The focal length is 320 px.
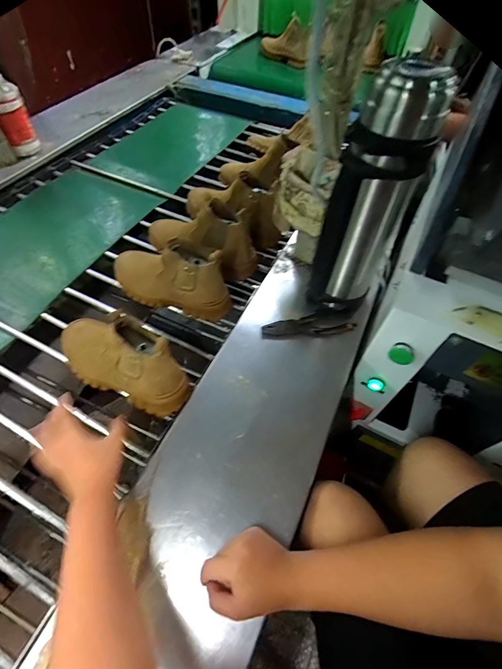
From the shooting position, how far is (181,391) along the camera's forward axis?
0.568 m

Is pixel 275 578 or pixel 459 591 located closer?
pixel 459 591

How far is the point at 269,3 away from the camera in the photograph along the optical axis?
164.3cm

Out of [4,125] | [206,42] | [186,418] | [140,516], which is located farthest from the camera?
[206,42]

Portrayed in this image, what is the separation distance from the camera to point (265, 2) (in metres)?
1.663

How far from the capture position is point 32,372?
99.3 centimetres

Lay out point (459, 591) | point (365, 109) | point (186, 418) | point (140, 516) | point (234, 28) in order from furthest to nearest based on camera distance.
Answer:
point (234, 28) → point (186, 418) → point (140, 516) → point (365, 109) → point (459, 591)

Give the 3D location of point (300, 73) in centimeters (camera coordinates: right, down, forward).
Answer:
(25.3, -133.4, 165.9)

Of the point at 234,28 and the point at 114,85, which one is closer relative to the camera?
the point at 114,85

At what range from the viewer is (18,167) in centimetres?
100.7

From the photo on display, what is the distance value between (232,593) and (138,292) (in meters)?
0.577

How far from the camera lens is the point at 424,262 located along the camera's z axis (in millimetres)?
571

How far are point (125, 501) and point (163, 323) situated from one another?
0.729 meters

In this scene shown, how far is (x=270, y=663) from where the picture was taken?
919 millimetres

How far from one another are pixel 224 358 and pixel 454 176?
505mm

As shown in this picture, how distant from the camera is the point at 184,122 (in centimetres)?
137.2

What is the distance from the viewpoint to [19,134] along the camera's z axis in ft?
3.309

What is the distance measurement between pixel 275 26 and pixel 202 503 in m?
2.192

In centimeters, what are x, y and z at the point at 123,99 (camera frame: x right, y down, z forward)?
(-51.5, -95.2, 131.0)

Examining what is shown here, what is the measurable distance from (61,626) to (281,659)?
3.112 ft

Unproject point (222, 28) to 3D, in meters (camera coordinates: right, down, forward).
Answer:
(-0.180, -1.902, 2.016)

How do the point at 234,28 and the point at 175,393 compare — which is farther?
the point at 234,28

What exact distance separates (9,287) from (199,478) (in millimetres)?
668
